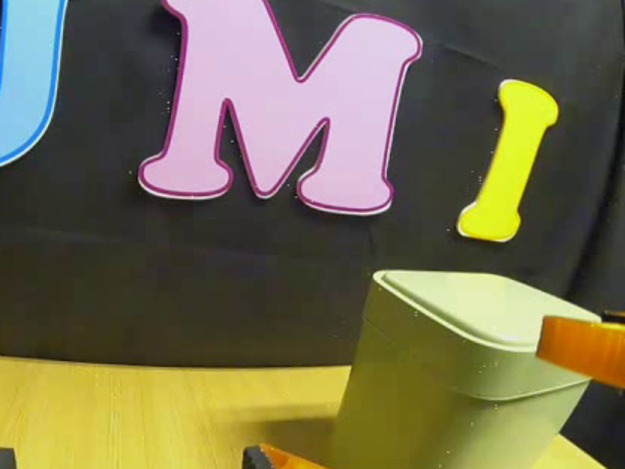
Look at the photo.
Find out if the bin at column 453, row 412 is farther than 740 mm from the camera
Format: JSON
Answer: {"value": false}
What's the camera's distance to the spot at pixel column 294, row 445? (Unit: mm) Format: JSON
Answer: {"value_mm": 573}
Of the two, the spot at pixel column 460, row 267 and the spot at pixel column 299, row 87, which one is farther back? Format: JSON
Answer: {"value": "spot at pixel column 460, row 267"}
Estimate the real-world distance between the spot at pixel column 309, row 86 and the bin at column 453, row 412. (Unit: mm) Format: JSON
Answer: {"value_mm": 457}
